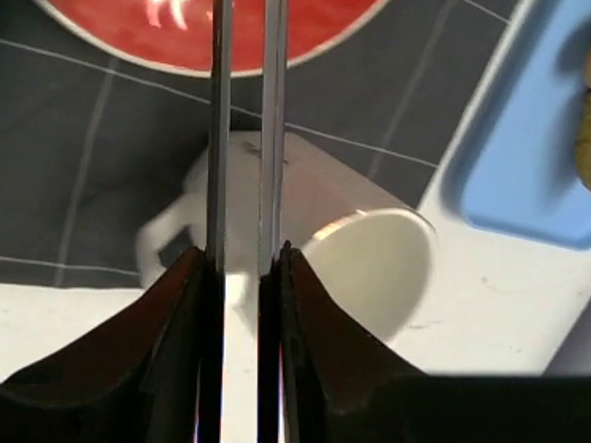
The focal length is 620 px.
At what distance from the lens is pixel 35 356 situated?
1.038 ft

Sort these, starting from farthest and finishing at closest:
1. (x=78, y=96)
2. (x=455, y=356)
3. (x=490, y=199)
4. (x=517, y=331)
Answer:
1. (x=517, y=331)
2. (x=455, y=356)
3. (x=490, y=199)
4. (x=78, y=96)

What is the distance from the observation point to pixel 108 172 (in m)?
0.287

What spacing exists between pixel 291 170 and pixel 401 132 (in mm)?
139

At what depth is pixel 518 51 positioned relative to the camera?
39.1 centimetres

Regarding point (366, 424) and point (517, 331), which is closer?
point (366, 424)

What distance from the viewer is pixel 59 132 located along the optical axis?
266 mm

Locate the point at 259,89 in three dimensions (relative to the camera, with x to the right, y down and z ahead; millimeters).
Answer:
(-18, -66, 308)

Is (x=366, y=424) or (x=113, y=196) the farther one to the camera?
(x=113, y=196)

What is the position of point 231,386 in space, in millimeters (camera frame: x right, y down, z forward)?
(-43, 108, 413)

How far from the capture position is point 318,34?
0.285 meters

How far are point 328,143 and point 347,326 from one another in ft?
0.857

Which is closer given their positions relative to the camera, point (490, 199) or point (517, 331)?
point (490, 199)

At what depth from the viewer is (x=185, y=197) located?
0.284 m

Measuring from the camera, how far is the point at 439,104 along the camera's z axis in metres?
0.379

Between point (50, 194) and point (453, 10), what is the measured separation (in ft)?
0.782

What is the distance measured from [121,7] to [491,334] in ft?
1.433

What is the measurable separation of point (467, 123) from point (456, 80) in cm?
3.8

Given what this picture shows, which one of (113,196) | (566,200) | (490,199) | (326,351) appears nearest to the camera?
(326,351)

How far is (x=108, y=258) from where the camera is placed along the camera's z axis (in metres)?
0.307

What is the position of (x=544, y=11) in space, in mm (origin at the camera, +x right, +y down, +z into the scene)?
(153, -129, 381)

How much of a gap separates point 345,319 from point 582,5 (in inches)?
15.01

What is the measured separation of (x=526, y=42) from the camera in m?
0.387
